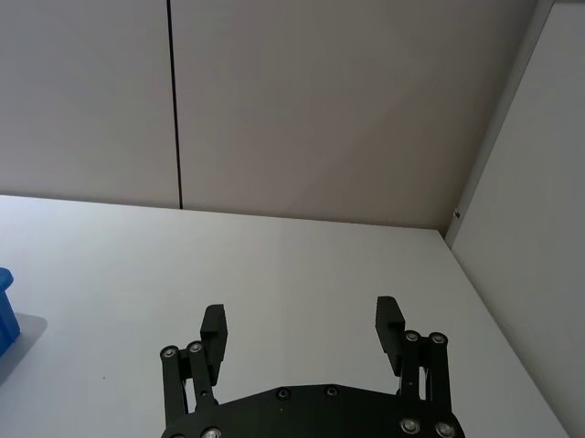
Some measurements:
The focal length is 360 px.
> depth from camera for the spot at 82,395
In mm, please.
Maybe 311 mm.
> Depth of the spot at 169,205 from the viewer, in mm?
581 mm or so.
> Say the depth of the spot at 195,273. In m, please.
Approximately 0.456 m.
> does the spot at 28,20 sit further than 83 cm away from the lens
No
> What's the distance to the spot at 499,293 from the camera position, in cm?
The camera is 44.1 cm from the spot at 499,293.
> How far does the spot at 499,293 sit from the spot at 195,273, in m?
Looks like 0.379 m.
